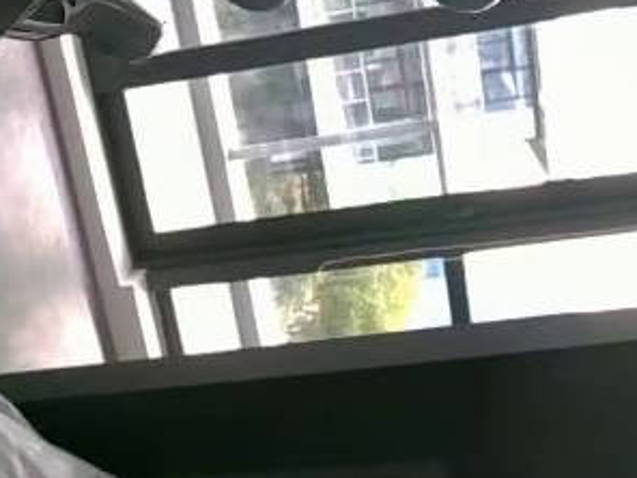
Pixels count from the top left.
distance camera the post near (631, 468)
Use m. Format: JSON
Answer:
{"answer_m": 0.40}
depth from camera for the point at (336, 199)
Use m. Format: JSON
Answer:
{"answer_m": 2.71}
The point at (470, 179): how much farther than the point at (190, 438)? Use m. Format: JSON
Answer:
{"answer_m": 2.19}
Say the depth of the point at (440, 205). Use m. Format: JSON
Answer:
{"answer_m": 2.63}
Guess how far the point at (513, 408) is from the lens. Use m. Format: JSON
Answer:
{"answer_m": 0.40}
How much distance separates the camera from the point at (397, 164)? Use m. Format: JSON
Answer:
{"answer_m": 2.65}
